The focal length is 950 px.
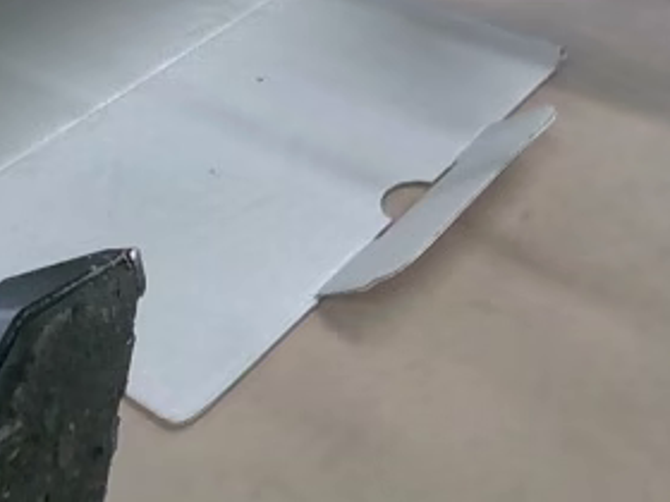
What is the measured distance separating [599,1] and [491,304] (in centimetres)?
12.7

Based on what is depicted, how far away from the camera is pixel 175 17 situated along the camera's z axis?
0.867 feet

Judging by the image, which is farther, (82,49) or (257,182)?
(82,49)

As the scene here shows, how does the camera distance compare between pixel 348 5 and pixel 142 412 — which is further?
pixel 348 5

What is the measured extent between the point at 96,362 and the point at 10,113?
164 mm

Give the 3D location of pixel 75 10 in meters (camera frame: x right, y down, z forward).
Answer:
(-0.072, -0.068, 0.269)

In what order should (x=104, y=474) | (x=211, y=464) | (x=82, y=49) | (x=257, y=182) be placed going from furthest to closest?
(x=82, y=49) → (x=257, y=182) → (x=211, y=464) → (x=104, y=474)

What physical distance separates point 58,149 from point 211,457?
99 mm

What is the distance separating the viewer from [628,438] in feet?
0.519

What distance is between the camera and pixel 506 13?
26.2cm

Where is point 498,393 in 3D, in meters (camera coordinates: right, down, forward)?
(0.029, 0.025, 0.166)

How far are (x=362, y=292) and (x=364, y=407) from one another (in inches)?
1.07

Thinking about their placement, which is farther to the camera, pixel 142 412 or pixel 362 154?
pixel 362 154

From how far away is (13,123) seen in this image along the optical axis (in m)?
0.233

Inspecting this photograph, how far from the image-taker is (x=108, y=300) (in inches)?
3.70

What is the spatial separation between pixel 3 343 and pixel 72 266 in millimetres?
20

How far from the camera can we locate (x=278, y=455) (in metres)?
0.158

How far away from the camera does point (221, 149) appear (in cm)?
22.2

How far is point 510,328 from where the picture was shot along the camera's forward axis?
6.96 inches

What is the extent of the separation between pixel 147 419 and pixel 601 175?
0.113 m

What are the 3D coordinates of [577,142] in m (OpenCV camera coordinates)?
(0.058, -0.026, 0.218)

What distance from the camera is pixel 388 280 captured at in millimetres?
186

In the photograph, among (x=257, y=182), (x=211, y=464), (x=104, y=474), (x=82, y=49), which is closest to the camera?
(x=104, y=474)
